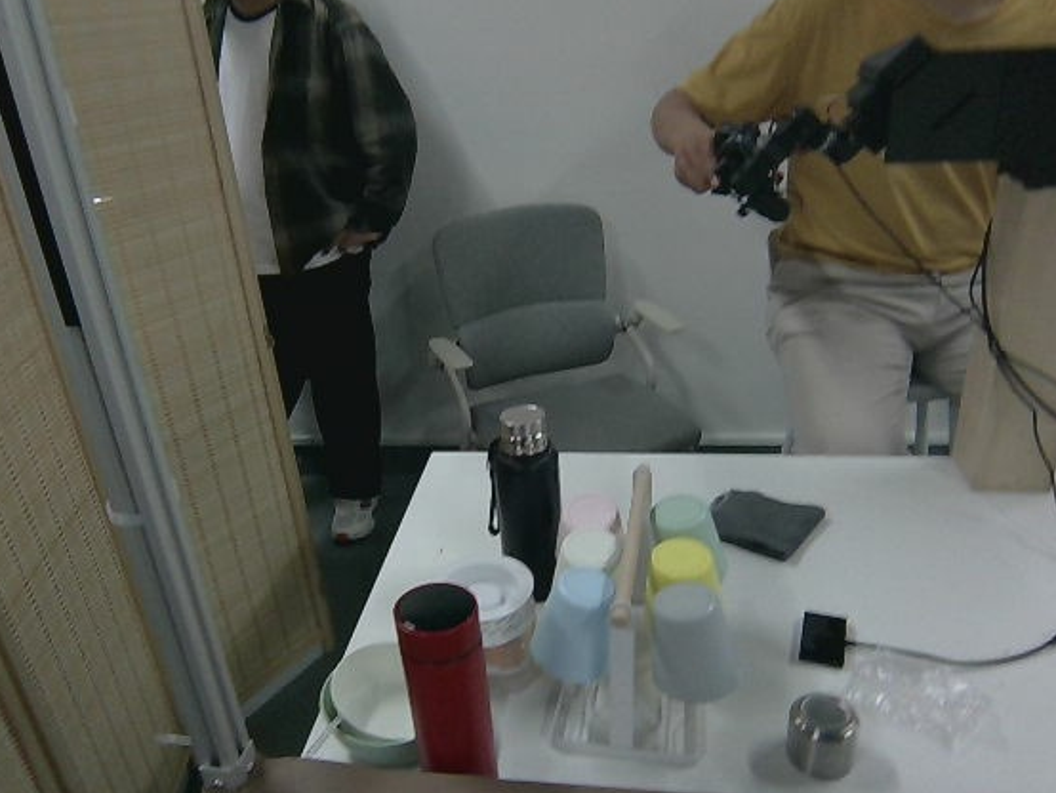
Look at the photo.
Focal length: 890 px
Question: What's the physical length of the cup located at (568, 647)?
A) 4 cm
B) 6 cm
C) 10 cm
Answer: C)

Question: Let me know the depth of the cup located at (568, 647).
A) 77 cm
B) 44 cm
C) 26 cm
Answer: A)

